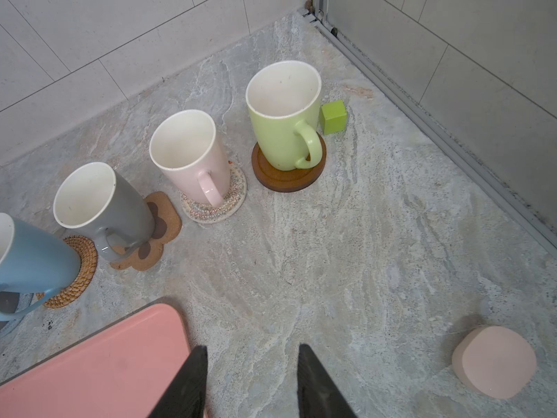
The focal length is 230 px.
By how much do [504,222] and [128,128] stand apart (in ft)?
1.950

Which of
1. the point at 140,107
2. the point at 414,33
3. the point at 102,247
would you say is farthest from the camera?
the point at 140,107

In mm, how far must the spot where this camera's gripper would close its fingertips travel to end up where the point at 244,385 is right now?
201

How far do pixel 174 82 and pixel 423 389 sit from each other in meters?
0.597

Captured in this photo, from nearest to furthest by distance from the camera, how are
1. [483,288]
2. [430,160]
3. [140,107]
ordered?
[483,288], [430,160], [140,107]

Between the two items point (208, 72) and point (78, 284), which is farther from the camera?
point (208, 72)

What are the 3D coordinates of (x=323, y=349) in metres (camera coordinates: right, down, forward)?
(0.047, 0.143, 0.256)

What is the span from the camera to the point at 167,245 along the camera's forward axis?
1.070ft

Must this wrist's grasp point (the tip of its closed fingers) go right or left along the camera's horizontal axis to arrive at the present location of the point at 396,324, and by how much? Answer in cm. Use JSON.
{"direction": "right", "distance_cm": 13.5}

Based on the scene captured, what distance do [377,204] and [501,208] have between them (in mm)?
131

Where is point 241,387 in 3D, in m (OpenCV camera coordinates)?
(-0.042, 0.183, 0.246)

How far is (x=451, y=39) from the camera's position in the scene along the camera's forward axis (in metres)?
0.356

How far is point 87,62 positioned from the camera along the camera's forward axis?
1.399ft

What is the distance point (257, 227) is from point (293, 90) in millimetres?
170

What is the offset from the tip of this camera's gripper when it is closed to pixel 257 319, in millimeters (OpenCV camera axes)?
(-15, 68, 182)

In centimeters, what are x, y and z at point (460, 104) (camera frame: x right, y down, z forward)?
(25.4, -13.7, 38.1)

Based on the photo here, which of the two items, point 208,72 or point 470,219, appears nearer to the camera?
point 470,219

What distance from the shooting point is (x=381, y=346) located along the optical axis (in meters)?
0.254

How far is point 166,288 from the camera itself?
300 millimetres

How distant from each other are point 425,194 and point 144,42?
0.555 meters

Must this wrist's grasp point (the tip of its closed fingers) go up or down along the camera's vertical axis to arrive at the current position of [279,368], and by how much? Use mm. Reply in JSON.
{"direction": "down", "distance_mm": 108}

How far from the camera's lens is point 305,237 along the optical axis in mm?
312

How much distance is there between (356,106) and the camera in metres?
0.393

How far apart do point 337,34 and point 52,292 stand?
68.1 centimetres

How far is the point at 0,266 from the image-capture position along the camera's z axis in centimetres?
21.6

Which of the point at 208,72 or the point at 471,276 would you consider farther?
the point at 208,72

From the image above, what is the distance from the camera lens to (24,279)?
24.1 centimetres
